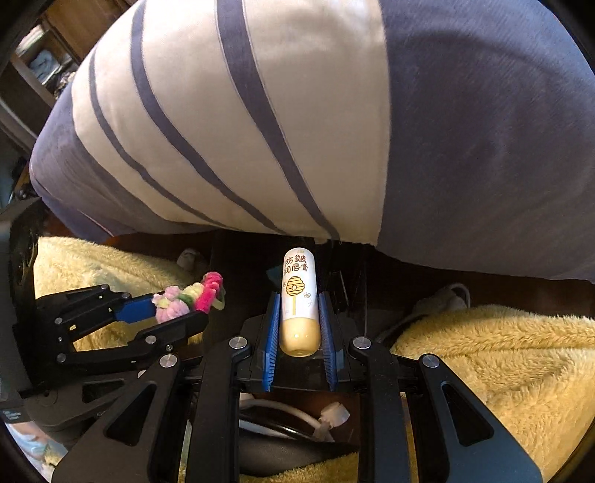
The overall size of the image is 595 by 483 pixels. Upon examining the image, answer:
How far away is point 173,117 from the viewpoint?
3.25 inches

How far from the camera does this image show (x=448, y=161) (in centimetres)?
7.2

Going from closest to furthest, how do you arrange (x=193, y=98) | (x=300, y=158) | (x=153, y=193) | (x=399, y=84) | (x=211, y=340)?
1. (x=399, y=84)
2. (x=193, y=98)
3. (x=300, y=158)
4. (x=153, y=193)
5. (x=211, y=340)

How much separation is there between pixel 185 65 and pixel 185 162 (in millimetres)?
61

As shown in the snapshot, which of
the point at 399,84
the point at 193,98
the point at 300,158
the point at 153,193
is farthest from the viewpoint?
the point at 153,193

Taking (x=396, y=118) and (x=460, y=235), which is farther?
(x=460, y=235)

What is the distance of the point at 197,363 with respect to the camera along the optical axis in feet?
0.23

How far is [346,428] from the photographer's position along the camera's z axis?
33.5 centimetres

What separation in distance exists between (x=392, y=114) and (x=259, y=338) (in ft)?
0.31

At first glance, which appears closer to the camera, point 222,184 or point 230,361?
point 230,361

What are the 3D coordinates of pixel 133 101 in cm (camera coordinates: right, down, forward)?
(-8.1, -7.1, 7.5)

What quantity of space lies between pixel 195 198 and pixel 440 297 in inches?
16.44

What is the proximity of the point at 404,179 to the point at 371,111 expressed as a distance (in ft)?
0.13

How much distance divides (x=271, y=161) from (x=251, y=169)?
15 millimetres

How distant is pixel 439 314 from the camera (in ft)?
0.78

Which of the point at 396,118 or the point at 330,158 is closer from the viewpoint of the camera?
the point at 396,118

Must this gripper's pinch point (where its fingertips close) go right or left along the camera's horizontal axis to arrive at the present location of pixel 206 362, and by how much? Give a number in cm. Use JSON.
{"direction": "left", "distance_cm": 3.2}

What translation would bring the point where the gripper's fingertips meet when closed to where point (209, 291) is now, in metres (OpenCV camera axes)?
(-0.057, -0.006, 0.007)

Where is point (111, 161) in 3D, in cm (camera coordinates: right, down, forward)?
(-13.7, -6.1, 11.9)

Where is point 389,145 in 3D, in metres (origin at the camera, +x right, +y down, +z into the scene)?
(0.035, -0.038, 0.076)

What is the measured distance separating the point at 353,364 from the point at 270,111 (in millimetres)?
95

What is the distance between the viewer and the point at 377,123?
0.224 ft

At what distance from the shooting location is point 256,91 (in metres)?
0.07

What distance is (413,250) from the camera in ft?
0.57

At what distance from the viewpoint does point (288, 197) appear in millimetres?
135

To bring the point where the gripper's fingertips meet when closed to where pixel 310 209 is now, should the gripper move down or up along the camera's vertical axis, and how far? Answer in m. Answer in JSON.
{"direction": "up", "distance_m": 0.059}

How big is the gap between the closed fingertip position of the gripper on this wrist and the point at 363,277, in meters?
0.14
